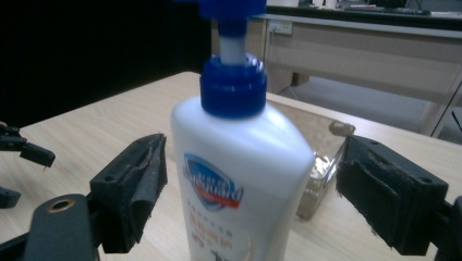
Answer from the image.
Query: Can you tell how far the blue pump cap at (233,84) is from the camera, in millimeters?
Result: I'd estimate 114 millimeters.
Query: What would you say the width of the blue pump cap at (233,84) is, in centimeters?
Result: 3.3 centimeters, roughly.
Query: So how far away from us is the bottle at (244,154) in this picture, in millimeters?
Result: Close to 120 millimeters.
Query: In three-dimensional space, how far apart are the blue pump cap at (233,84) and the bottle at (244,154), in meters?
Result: 0.036 meters
